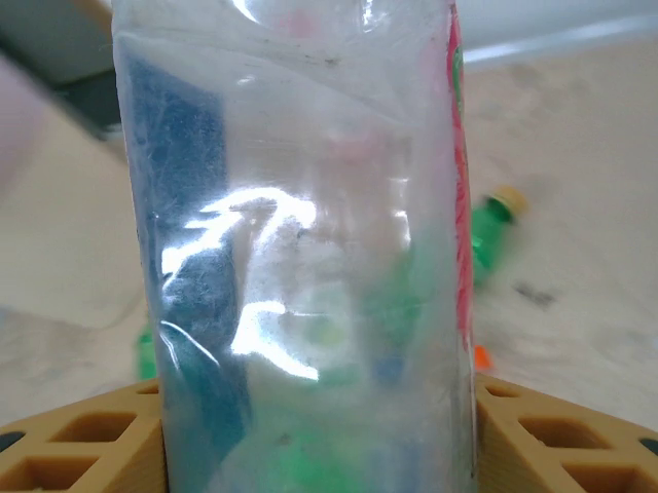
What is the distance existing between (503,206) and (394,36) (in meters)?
0.299

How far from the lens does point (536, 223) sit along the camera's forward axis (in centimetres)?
34.9

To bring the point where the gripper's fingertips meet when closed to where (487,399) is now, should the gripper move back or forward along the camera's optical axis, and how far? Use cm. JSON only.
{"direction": "back", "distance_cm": 1.9}

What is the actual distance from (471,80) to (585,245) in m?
0.231

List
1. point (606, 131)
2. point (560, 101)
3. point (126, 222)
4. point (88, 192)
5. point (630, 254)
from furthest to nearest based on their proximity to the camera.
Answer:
point (126, 222) → point (88, 192) → point (560, 101) → point (606, 131) → point (630, 254)

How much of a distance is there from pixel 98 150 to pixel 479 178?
0.410m

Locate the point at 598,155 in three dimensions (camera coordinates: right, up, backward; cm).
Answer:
(23.8, 7.8, -35.1)

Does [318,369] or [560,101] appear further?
[560,101]

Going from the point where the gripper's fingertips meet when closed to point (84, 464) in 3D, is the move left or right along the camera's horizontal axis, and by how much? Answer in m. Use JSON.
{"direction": "left", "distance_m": 0.035}

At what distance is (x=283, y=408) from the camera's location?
5.6 centimetres

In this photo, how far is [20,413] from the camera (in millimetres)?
540

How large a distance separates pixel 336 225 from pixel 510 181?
36.9 centimetres

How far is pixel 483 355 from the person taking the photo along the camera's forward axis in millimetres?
287

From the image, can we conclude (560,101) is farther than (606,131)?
Yes

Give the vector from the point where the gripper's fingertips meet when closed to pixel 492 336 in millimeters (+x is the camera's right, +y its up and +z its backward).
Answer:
(133, -40, -230)

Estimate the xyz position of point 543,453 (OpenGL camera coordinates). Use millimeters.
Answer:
(32, -31, -58)

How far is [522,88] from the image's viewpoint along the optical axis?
1.374ft

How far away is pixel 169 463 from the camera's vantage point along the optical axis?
0.232ft

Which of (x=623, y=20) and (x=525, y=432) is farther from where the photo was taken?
(x=623, y=20)

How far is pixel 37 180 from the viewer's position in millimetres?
397

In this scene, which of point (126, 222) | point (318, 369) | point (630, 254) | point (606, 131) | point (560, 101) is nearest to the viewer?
point (318, 369)

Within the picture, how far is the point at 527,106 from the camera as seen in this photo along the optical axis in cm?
40.6

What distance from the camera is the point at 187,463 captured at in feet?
0.197

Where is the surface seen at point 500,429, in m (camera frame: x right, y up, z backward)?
(0.028, -0.030, -0.066)

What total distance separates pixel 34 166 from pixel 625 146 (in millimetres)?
544

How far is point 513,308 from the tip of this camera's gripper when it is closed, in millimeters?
277

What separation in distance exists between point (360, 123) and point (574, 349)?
1.027ft
